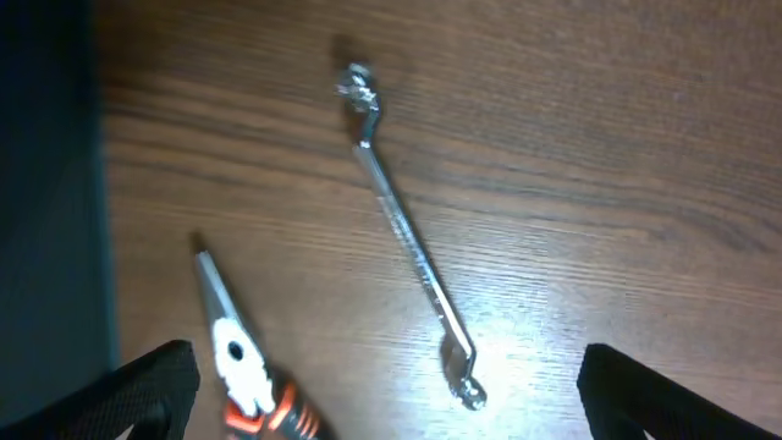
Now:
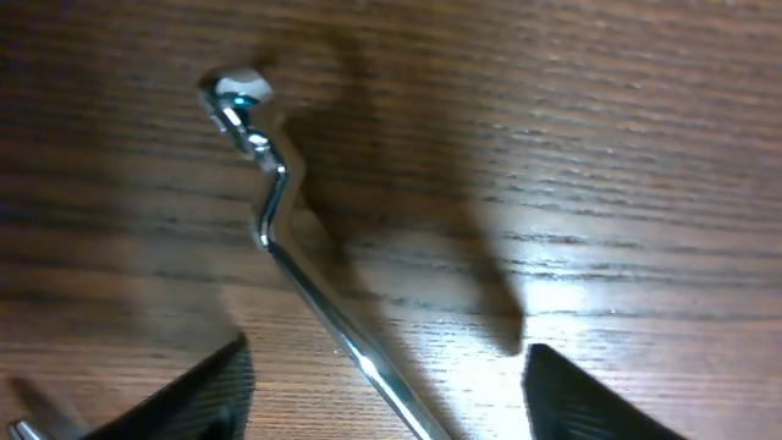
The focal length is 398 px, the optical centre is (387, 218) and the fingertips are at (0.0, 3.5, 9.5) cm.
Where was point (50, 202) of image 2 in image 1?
[245, 125]
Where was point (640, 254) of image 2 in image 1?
[548, 179]
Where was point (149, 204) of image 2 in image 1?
[294, 130]
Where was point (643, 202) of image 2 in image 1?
[550, 149]
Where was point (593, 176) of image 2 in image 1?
[521, 132]
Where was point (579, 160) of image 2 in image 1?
[514, 123]
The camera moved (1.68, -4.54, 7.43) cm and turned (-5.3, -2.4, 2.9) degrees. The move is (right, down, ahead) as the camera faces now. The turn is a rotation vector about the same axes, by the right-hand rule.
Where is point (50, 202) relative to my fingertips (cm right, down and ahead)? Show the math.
In image 1: (245, 125)
Lens distortion: small
Corrected for the turn = (245, 125) rotated by (5.3, 2.4, -2.9) degrees = (255, 94)
Disparity in x = 255 − 50 = 205 px
Pixels from centre = 255 − 387 = -132 px
Depth = (focal length × move right − pixels from centre × move ahead) ÷ disparity = (398 × 1.68 − (-132) × 7.43) ÷ 205 = (668.64 − (-980.76)) ÷ 205 = 1649.4 ÷ 205 = 8.0 cm
Right of the camera = (x − centre x) × depth ÷ focal length = (50 − 387) × 8.0 ÷ 398 = -6.8 cm
Down from the camera = (y − centre y) × depth ÷ focal length = (202 − 218) × 8.0 ÷ 398 = -0.3 cm
From the fingertips = (right, down, depth) − fingertips = (-6.8, -0.3, 8.0) − (0.0, 3.5, 9.5) = (-6.8, -3.8, -1.5) cm
Would closing now pinch that exact spot? no
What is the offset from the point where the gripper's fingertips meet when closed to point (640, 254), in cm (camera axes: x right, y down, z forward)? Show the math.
In image 1: (548, 179)
Lens distortion: small
Corrected for the turn = (548, 179) rotated by (5.3, 2.4, -2.9) degrees = (567, 131)
Disparity in y = 131 − 254 = -123 px
Pixels from centre = 131 − 218 = -87 px
Depth = (focal length × move down − pixels from centre × move ahead) ÷ disparity = (398 × (-4.54) − (-87) × 7.43) ÷ (-123) = (-1806.92 − (-646.41)) ÷ (-123) = -1160.51 ÷ (-123) = 9.4 cm
Right of the camera = (x − centre x) × depth ÷ focal length = (640 − 387) × 9.4 ÷ 398 = 6.0 cm
Down from the camera = (y − centre y) × depth ÷ focal length = (254 − 218) × 9.4 ÷ 398 = 0.9 cm
From the fingertips = (right, down, depth) − fingertips = (6.0, 0.9, 9.4) − (0.0, 3.5, 9.5) = (6.0, -2.6, -0.1) cm
Would closing now pinch that exact spot? no
